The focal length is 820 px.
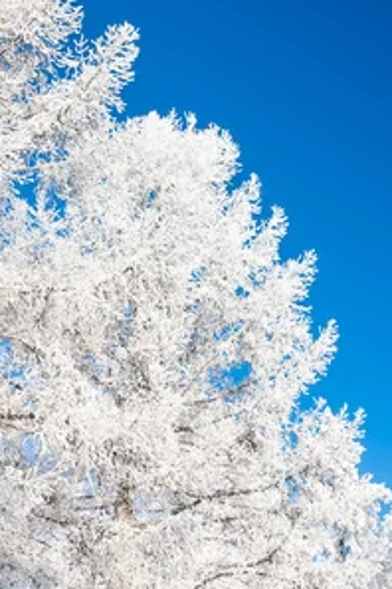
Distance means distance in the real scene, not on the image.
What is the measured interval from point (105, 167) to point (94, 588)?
4.01 metres

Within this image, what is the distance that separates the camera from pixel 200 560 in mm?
9848

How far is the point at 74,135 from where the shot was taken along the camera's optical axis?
770cm

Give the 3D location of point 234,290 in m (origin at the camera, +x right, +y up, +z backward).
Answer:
(0.55, 0.05, -11.60)

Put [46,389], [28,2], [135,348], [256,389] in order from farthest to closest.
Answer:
[256,389]
[135,348]
[28,2]
[46,389]

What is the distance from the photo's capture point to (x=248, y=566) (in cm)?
1019

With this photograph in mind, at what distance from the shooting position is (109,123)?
7.83 meters

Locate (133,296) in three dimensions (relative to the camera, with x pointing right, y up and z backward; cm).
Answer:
(-53, -2, -704)

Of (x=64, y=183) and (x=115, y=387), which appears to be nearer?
(x=64, y=183)

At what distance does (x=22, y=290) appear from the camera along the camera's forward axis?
256 inches

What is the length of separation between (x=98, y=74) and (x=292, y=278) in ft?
15.8

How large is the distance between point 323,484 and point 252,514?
99 cm

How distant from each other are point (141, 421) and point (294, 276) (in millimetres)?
5456

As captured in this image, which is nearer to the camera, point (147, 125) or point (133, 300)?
point (133, 300)

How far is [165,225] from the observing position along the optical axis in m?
7.62

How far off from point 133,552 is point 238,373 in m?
4.45

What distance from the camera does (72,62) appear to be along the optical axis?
25.6 feet

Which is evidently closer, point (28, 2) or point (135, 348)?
point (28, 2)

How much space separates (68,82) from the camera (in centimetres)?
754

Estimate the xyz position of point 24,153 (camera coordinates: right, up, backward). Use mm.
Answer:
(-1531, 1247, -7533)

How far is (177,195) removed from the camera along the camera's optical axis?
11.9m

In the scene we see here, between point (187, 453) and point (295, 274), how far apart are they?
11.1ft

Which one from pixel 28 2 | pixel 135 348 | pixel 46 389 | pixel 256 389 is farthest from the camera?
pixel 256 389
